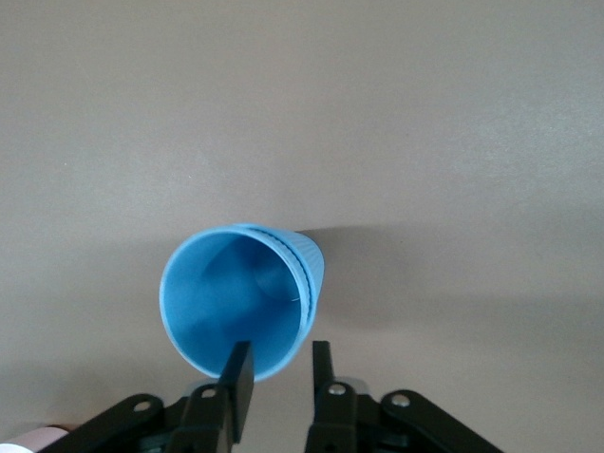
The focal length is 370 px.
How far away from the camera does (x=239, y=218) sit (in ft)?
1.059

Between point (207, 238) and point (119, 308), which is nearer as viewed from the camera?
point (207, 238)

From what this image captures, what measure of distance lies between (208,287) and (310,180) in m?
0.128

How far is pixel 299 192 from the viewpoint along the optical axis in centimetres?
31.0

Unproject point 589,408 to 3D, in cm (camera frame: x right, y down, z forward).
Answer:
(21.7, 13.8, 27.3)

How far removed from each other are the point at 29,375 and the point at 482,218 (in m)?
0.466

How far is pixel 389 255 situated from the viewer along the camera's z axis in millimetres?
299

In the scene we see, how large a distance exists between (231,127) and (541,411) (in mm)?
340

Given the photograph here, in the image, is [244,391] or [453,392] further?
[453,392]

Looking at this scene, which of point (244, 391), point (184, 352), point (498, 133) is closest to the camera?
point (244, 391)

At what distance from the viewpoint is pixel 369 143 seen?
29.5 centimetres

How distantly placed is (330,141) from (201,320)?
0.570 ft

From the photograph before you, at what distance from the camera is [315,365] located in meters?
0.136

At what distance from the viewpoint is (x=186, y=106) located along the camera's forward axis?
1.066 ft

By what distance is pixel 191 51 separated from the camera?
32.0cm

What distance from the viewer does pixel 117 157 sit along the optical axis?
34.2cm

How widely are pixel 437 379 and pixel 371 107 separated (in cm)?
22.7

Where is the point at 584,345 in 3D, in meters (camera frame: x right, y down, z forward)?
(0.212, 0.089, 0.271)

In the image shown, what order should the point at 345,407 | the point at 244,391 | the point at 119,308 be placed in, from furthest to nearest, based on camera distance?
1. the point at 119,308
2. the point at 244,391
3. the point at 345,407

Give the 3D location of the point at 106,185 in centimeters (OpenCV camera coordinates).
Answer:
(-18.4, -3.9, 34.7)

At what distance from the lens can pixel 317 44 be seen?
0.298 m

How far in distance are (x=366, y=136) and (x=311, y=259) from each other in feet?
0.389

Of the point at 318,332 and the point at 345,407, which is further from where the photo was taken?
the point at 318,332
